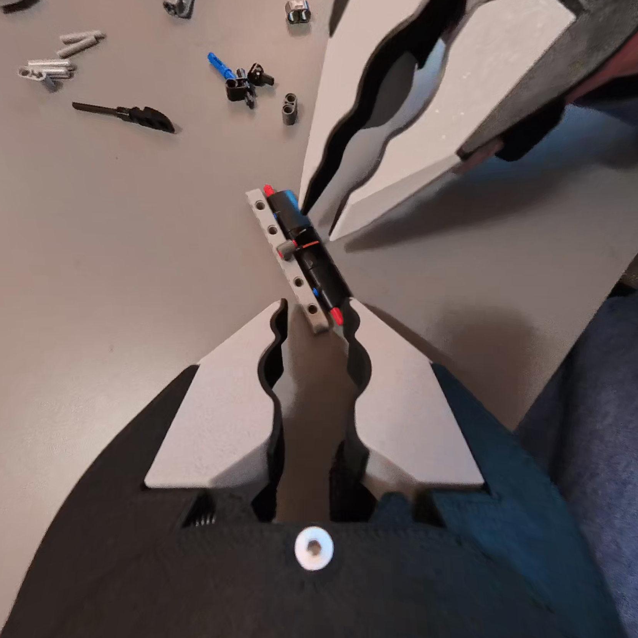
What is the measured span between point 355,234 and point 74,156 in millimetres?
164

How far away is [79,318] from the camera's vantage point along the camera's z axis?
0.515 ft

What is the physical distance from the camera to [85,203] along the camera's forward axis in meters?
0.172

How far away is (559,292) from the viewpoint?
0.591ft

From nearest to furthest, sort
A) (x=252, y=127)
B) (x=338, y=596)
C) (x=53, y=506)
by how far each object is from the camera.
(x=338, y=596) → (x=53, y=506) → (x=252, y=127)

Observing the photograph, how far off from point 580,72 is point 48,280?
0.230 m

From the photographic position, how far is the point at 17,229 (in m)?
0.166

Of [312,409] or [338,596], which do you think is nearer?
[338,596]

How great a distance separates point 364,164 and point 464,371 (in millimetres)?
134

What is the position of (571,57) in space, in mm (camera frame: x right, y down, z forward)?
(72, -74, 92)

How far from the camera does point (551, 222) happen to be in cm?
19.1

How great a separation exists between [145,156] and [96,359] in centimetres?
11.7

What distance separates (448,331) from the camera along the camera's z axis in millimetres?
170

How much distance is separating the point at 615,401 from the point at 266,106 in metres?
0.248

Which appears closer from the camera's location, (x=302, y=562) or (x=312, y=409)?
(x=302, y=562)

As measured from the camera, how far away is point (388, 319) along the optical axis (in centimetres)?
16.9

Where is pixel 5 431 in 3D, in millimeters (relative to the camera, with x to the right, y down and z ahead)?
(-148, 54, 142)

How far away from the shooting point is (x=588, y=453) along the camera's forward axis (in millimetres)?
147

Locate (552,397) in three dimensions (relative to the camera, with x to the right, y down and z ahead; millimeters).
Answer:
(132, 45, 174)

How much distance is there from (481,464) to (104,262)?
18.9 cm

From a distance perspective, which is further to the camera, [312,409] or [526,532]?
[312,409]

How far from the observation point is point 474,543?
5.1cm

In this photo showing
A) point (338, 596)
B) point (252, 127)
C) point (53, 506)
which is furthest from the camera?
point (252, 127)
